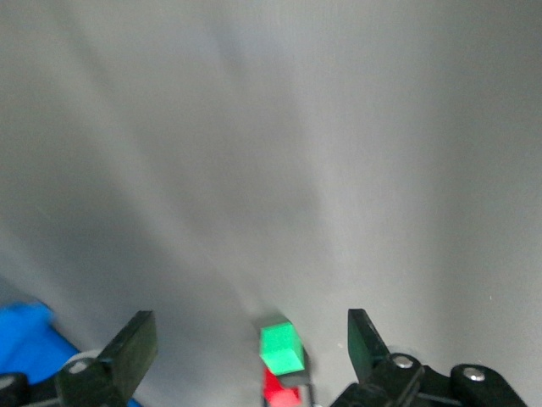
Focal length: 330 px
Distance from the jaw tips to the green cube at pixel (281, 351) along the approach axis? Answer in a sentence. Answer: Counting only the direction the gripper points, the green cube at pixel (281, 351) is ahead of the jaw tips by 16.2 centimetres.
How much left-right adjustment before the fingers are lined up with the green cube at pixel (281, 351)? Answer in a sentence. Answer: In the left-right direction, the green cube at pixel (281, 351) is displaced from the claw by 1.8 centimetres right.
